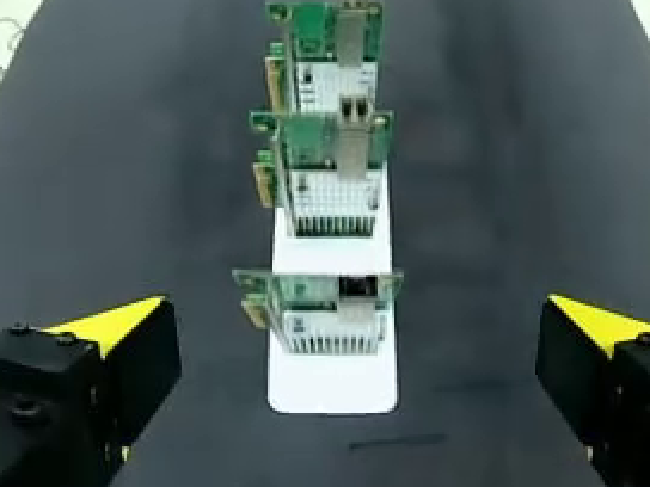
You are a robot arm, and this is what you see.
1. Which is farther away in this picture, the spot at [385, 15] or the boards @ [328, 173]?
The spot at [385, 15]
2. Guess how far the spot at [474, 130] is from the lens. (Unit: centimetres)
38.1 centimetres
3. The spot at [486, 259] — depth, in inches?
13.4 inches
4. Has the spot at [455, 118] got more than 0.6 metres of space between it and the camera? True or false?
False
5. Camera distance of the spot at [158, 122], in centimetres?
39.8 centimetres
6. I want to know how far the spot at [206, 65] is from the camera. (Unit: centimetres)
42.1 centimetres
